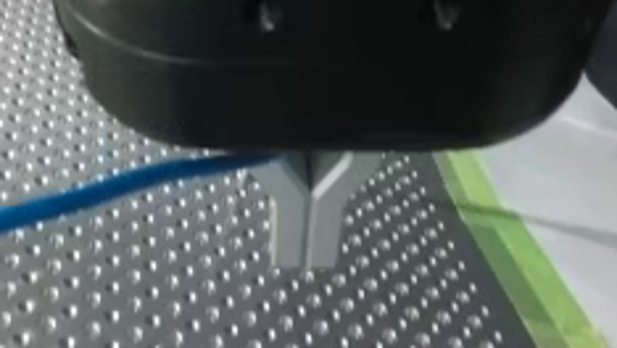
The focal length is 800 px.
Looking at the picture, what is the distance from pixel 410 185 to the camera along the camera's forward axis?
0.575 m

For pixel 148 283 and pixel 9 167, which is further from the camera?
pixel 9 167

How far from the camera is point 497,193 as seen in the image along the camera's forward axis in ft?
2.001

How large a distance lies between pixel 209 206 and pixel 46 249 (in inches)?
4.34

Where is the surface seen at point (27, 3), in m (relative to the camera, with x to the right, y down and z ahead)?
(-0.218, -0.133, 0.617)

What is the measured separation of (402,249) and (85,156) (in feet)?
0.667

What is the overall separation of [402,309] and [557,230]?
194mm

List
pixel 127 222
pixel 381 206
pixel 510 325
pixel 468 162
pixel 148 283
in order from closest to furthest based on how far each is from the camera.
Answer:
1. pixel 148 283
2. pixel 127 222
3. pixel 510 325
4. pixel 381 206
5. pixel 468 162

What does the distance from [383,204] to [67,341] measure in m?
0.254

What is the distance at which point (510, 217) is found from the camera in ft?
1.929

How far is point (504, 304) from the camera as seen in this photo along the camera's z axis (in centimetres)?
49.3

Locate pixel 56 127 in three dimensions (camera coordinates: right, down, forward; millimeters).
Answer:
(-156, -29, 489)

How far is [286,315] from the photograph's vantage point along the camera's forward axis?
417mm

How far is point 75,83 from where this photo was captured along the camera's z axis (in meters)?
0.540

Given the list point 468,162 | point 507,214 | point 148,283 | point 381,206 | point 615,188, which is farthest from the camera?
point 615,188

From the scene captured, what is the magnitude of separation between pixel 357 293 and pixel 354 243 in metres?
0.049

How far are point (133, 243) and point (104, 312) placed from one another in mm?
56

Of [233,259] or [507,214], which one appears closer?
[233,259]

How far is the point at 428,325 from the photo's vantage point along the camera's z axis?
451 millimetres

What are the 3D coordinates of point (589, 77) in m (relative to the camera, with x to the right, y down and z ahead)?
(0.331, -0.113, 0.987)

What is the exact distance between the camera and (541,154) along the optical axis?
0.717 metres

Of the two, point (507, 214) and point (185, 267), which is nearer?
point (185, 267)

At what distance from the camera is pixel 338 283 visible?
0.460m
